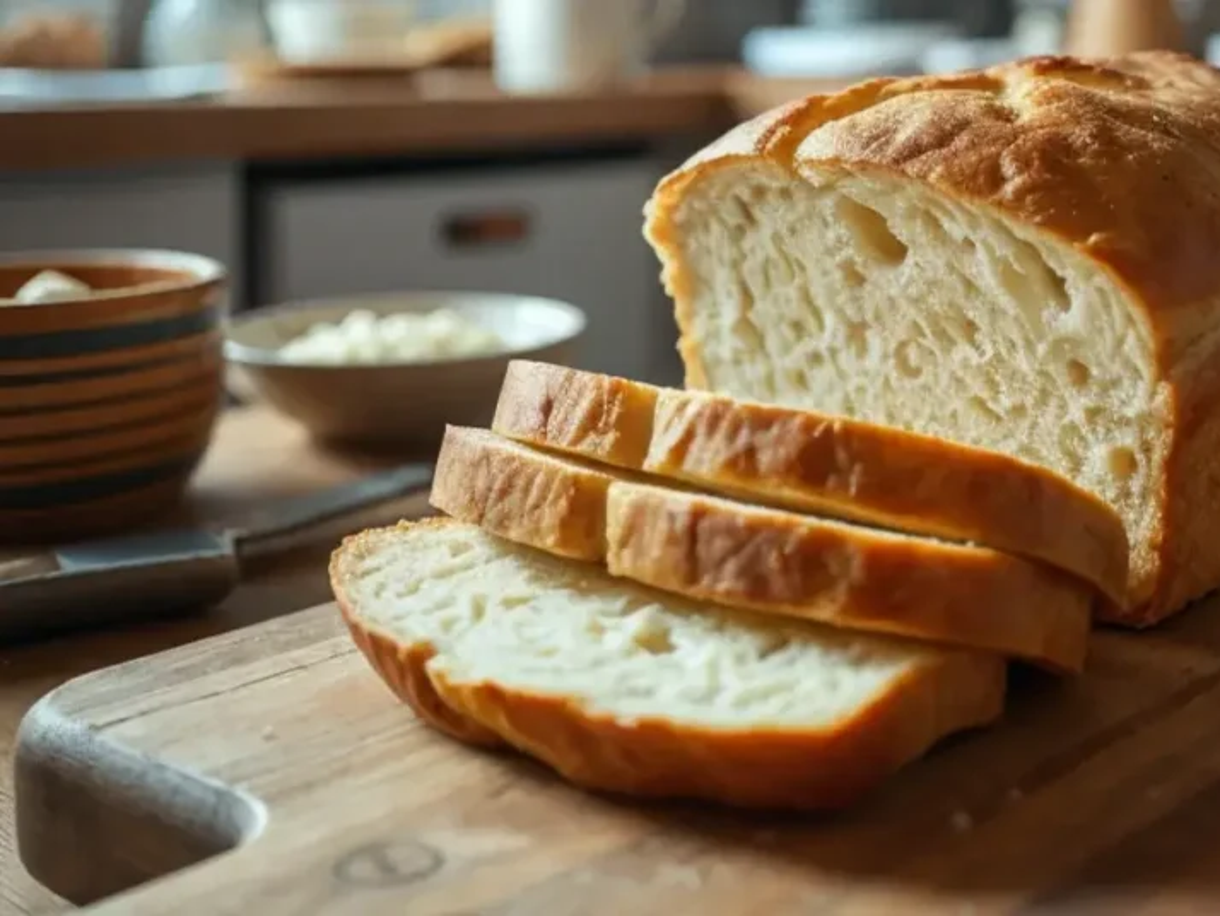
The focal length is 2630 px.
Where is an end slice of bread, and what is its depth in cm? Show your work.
Position in the image: (646, 674)
Endpoints: (342, 605), (998, 715)
Size in pixels = sqrt((998 - 342)**2 + (715 - 605)**2) = 665 px
Actual size ~ 13.0 cm
Distance from the camera = focal length * actual size / size in pixels = 2630 * 13.0 / 665 = 51.4 cm
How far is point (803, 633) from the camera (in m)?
0.527
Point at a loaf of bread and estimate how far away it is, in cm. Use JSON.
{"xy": [1108, 291], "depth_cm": 57.3}
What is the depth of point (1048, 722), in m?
0.534
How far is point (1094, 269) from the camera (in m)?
0.568
